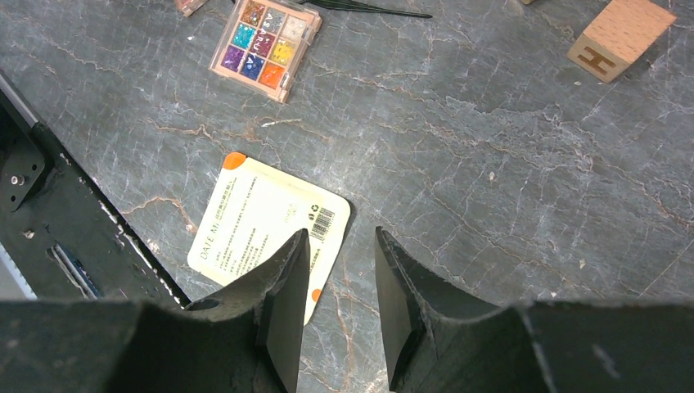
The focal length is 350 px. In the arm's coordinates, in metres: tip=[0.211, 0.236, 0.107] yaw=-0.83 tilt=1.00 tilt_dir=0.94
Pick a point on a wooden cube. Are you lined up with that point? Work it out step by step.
Wooden cube: pixel (632, 20)
Spot straight below the gripper: (384, 233)
Gap right in the picture ≈ 0.137 m
Gap up in the picture ≈ 0.112 m
Picture right, in the arm's axes = (cos(yaw), sin(yaw)) = (cos(-0.83), sin(-0.83)) = (0.675, -0.738)
Picture up, in the arm's axes = (-sin(yaw), cos(yaw)) = (0.738, 0.675)
Move = gap right × picture right + gap up × picture up = 0.137 × (0.675, -0.738) + 0.112 × (0.738, 0.675) = (0.175, -0.026) m
New position = tip + move = (0.211, 0.236) + (0.175, -0.026) = (0.386, 0.210) m
Distance to move = √(0.175² + (-0.026)²) = 0.177 m
Lined up (within 0.02 m)? 0.177 ≥ 0.02, so no
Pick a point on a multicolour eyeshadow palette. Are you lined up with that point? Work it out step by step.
Multicolour eyeshadow palette: pixel (271, 29)
Spot straight below the gripper: (384, 233)
Gap right in the picture ≈ -0.085 m
Gap up in the picture ≈ 0.156 m
Picture right, in the arm's axes = (cos(yaw), sin(yaw)) = (cos(-0.83), sin(-0.83)) = (0.675, -0.738)
Picture up, in the arm's axes = (-sin(yaw), cos(yaw)) = (0.738, 0.675)
Move = gap right × picture right + gap up × picture up = -0.085 × (0.675, -0.738) + 0.156 × (0.738, 0.675) = (0.058, 0.168) m
New position = tip + move = (0.211, 0.236) + (0.058, 0.168) = (0.269, 0.404) m
Distance to move = √(0.058² + 0.168²) = 0.178 m
Lined up (within 0.02 m)? 0.178 ≥ 0.02, so no
